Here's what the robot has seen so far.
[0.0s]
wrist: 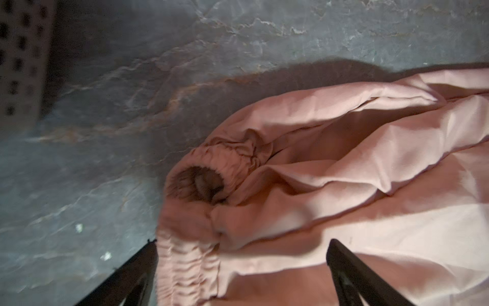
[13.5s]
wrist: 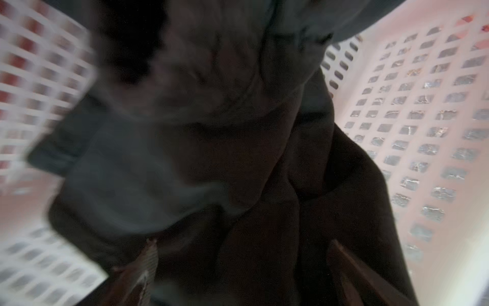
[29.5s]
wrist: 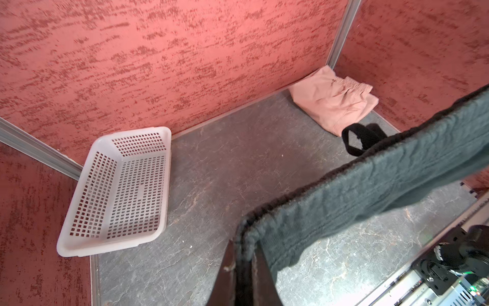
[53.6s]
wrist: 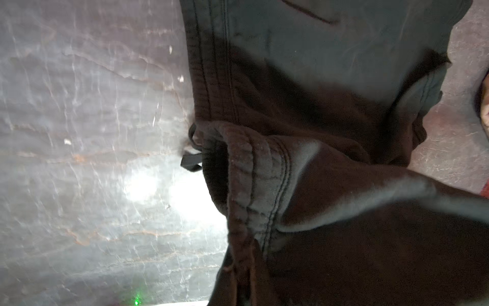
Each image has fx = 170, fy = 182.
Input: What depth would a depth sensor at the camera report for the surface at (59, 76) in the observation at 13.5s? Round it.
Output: 11 centimetres
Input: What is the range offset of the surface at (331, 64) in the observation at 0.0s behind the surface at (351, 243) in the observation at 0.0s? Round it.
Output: 6 centimetres
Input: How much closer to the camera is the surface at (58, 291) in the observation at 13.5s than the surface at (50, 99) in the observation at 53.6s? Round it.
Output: 6 centimetres
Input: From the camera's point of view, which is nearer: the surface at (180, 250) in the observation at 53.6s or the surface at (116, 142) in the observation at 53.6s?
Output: The surface at (116, 142) in the observation at 53.6s
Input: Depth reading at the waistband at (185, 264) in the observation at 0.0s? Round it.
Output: 11 centimetres
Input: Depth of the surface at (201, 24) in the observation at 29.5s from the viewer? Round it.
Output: 49 centimetres
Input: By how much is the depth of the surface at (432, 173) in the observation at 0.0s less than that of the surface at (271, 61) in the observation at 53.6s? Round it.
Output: 8 centimetres
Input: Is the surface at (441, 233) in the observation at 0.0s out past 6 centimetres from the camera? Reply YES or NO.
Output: YES
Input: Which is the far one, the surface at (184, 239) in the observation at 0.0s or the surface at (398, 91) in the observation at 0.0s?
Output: The surface at (398, 91) in the observation at 0.0s
